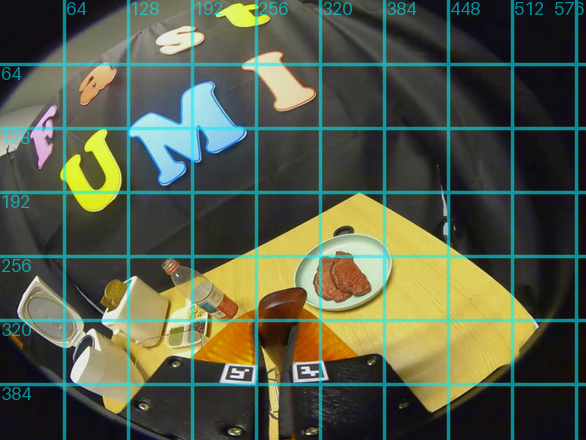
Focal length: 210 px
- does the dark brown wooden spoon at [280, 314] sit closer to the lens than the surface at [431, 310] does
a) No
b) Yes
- b) Yes
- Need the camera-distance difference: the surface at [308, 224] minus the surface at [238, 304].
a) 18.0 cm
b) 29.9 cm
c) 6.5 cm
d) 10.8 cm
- a) 18.0 cm
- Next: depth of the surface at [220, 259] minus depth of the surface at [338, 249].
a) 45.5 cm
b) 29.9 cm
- b) 29.9 cm
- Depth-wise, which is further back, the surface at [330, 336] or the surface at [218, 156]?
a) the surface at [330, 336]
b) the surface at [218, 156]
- b) the surface at [218, 156]
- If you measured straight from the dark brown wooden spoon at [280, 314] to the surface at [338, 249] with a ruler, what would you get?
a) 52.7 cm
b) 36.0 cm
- b) 36.0 cm
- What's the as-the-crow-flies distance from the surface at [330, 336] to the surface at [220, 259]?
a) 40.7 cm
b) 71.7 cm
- b) 71.7 cm
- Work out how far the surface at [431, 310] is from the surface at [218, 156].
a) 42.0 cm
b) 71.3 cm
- b) 71.3 cm
